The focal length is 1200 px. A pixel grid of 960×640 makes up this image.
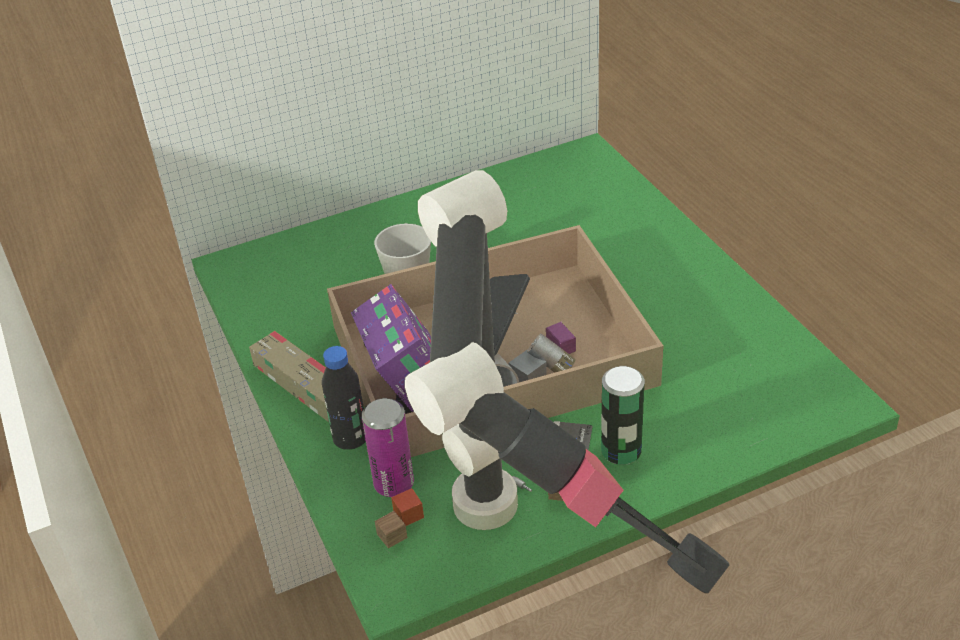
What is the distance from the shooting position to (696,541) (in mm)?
1132

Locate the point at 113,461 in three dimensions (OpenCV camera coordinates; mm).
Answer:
(-886, 342, 2899)

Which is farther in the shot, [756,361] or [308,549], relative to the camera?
[308,549]

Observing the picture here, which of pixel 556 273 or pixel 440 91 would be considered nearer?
pixel 556 273

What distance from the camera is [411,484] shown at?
1.55 meters

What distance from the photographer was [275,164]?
1949 mm

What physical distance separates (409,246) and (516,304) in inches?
11.05

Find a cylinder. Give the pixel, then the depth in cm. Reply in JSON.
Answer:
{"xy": [703, 559], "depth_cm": 112.4}

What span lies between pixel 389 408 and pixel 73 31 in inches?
146.11

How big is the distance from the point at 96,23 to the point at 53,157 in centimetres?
96.9

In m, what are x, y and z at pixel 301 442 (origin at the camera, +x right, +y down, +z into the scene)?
(-0.243, 0.167, 1.633)

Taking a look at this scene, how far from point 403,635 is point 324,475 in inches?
10.50

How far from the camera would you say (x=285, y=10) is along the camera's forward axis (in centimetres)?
180.0

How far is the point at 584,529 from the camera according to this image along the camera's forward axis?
4.893 feet

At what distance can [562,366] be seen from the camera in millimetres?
1668

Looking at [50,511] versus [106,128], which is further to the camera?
[106,128]

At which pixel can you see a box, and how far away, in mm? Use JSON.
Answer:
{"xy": [393, 338], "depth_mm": 1571}

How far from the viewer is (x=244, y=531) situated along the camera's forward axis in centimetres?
270.9

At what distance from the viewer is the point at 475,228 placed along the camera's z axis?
3.899ft
